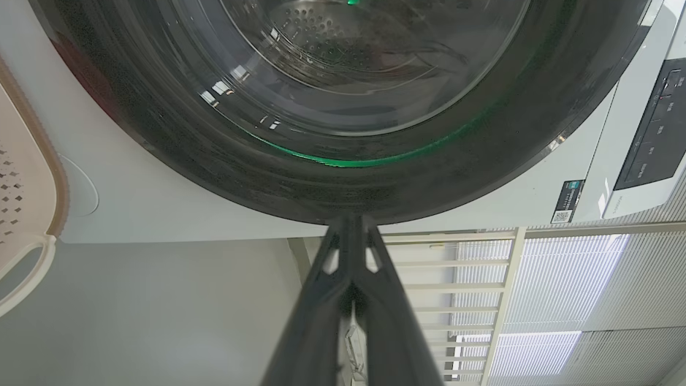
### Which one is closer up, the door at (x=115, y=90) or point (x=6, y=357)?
the door at (x=115, y=90)

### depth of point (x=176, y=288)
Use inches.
36.5 in

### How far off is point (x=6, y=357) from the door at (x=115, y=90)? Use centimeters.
45.0 cm

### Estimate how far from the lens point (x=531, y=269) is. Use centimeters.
181.0 cm

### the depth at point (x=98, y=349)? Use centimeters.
66.9 cm

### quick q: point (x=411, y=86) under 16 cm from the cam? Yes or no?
no

